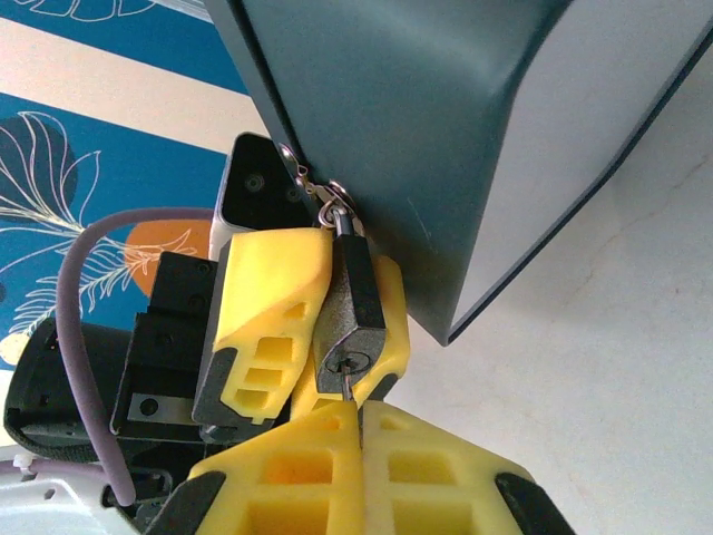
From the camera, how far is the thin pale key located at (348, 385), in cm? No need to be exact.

11 centimeters

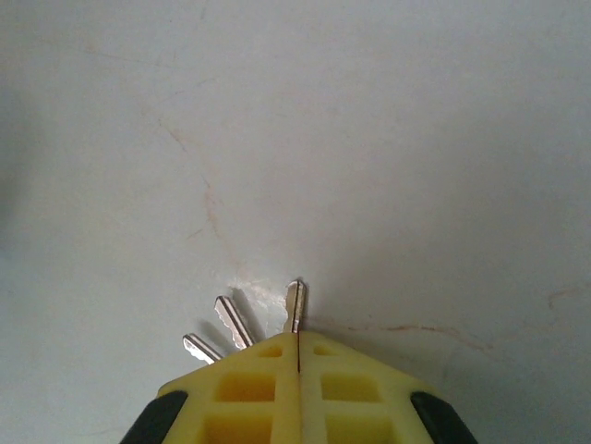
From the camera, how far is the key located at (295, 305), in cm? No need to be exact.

9 centimeters

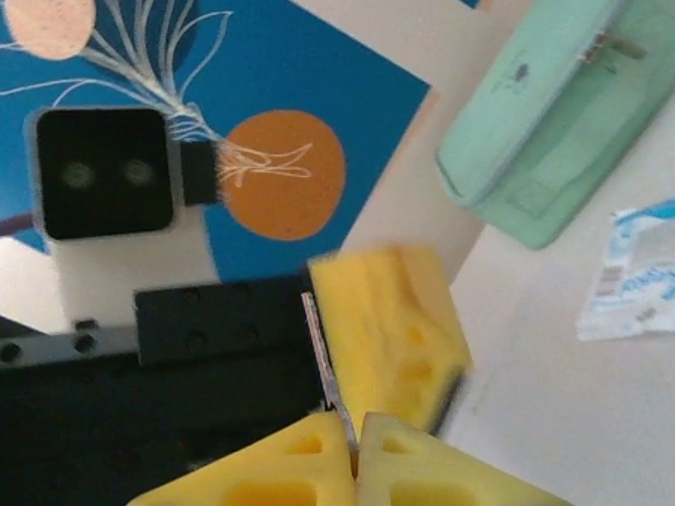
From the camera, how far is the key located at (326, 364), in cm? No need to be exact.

18 centimeters

